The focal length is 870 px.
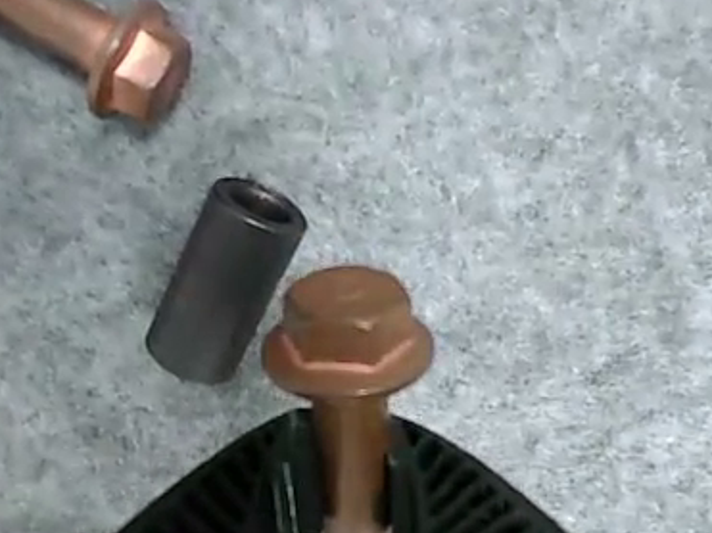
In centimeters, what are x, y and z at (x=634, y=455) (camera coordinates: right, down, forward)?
(5.9, 4.0, 18.4)

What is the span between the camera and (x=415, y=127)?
15.5 cm

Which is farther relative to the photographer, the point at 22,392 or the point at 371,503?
the point at 22,392

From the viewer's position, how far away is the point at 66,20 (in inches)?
5.57

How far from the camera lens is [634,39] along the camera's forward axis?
0.14 m

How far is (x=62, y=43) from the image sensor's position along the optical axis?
143 mm

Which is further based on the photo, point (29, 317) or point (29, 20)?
point (29, 317)

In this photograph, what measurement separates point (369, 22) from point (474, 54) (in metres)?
0.02

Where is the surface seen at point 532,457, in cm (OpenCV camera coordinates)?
(3.8, 4.1, 18.5)

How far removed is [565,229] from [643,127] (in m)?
0.02

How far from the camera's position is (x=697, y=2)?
141mm

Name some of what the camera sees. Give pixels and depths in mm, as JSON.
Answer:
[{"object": "loose black sleeve", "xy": [225, 303], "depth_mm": 157}, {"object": "copper bolt", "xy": [346, 328], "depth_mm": 109}]

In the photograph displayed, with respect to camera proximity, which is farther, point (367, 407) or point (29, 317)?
point (29, 317)

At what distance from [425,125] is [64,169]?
6.7cm

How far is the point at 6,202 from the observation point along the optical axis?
0.552 feet

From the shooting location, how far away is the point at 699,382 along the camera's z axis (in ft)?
0.57

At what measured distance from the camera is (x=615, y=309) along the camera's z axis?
168mm
